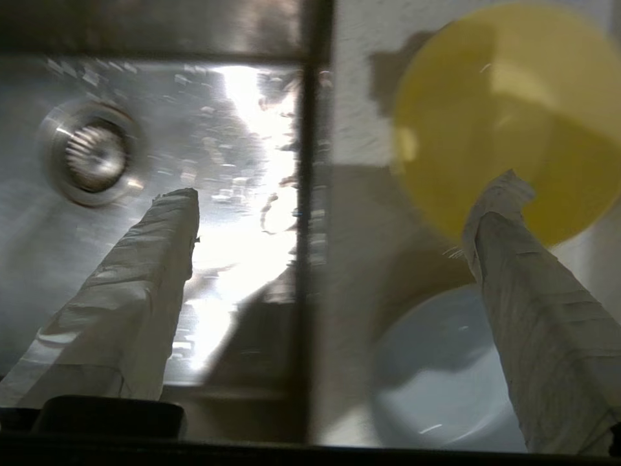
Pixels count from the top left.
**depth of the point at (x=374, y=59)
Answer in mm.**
262 millimetres.

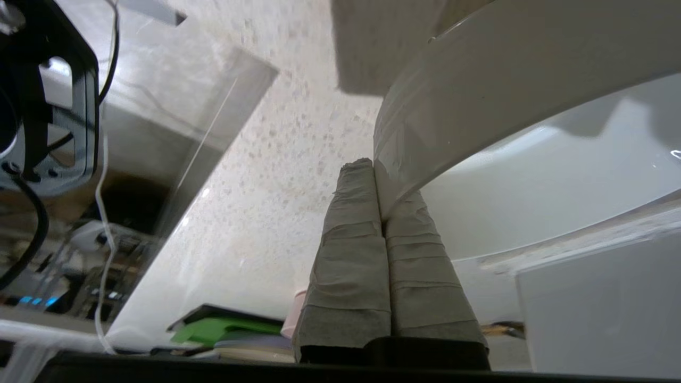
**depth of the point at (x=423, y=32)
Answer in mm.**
148 millimetres.

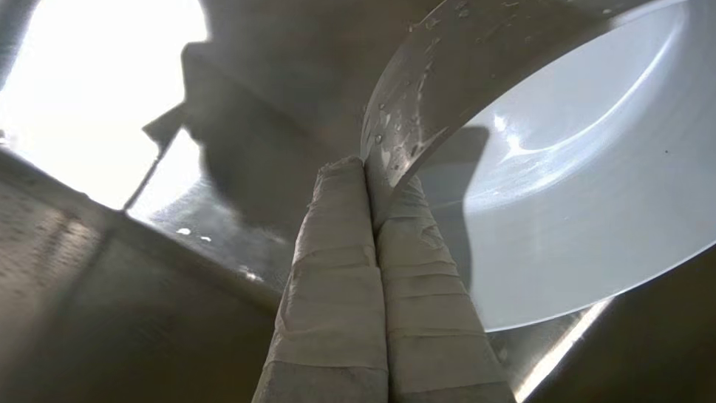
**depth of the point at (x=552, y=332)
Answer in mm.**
420 millimetres.

